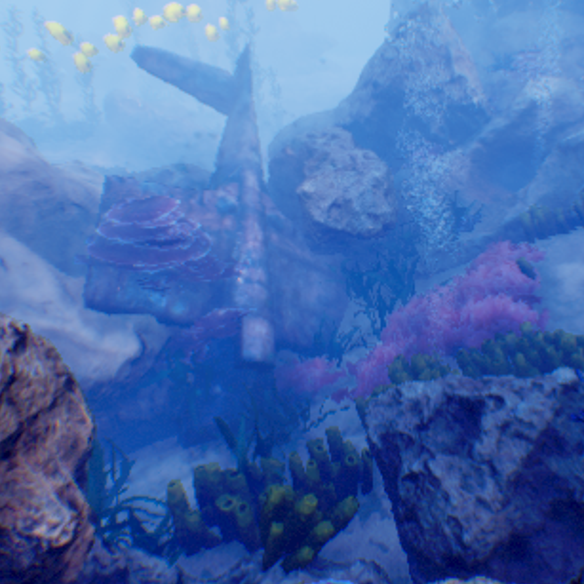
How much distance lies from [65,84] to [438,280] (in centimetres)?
3937

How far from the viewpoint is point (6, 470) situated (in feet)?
12.1

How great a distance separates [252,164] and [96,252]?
12.8 feet

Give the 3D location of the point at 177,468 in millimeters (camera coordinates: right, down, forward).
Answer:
(-1476, 2364, 9188)

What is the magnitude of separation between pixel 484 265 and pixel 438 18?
7.11m

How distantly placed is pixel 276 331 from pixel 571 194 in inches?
234

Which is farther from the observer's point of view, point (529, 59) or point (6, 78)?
point (6, 78)

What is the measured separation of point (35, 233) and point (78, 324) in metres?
2.45

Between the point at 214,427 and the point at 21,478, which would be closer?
the point at 21,478

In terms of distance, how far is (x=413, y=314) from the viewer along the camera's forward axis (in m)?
10.0

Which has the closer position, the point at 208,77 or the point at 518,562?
the point at 518,562

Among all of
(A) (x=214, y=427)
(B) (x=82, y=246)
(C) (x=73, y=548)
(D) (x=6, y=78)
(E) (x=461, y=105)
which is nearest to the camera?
(C) (x=73, y=548)

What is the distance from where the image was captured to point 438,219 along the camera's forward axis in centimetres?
1229

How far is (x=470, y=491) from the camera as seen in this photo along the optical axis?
172 inches

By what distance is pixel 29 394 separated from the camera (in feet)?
12.3

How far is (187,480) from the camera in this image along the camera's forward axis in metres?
8.53

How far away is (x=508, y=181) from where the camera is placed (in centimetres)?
1435

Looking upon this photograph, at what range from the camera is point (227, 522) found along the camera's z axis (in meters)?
6.39

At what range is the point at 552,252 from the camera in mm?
9781

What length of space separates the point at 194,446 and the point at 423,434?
18.8 feet

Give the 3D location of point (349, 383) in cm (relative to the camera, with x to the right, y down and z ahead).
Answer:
(98, 139, 994)

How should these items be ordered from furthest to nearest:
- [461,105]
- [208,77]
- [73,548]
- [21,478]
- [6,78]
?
[6,78] > [208,77] > [461,105] > [73,548] > [21,478]

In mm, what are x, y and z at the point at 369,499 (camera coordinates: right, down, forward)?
(827, 2002, 6298)
